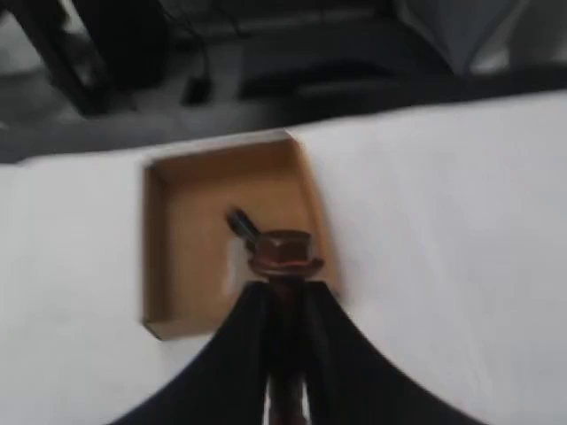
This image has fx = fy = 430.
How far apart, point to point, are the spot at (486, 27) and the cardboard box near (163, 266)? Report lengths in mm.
Close to 584 mm.
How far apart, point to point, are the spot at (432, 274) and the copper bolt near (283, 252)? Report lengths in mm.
Close to 296 mm.
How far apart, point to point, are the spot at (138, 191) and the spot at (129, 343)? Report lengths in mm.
Close to 153 mm.
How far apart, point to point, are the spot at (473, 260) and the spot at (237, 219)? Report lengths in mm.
Close to 208 mm.
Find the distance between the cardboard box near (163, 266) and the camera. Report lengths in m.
Estimated at 0.388 m.
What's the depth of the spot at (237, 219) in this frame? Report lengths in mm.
It's 399 mm away.
